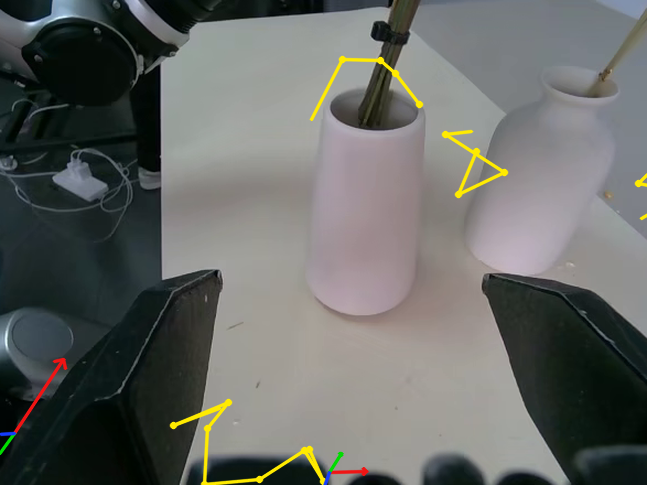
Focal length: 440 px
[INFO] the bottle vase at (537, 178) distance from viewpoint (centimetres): 27.8
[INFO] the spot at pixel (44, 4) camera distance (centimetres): 26.8
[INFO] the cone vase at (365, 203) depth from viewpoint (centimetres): 24.4
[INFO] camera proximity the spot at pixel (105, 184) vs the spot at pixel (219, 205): spot at pixel (219, 205)
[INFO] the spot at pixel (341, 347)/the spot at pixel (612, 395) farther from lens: spot at pixel (341, 347)
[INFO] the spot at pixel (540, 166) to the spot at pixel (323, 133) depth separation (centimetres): 3.6
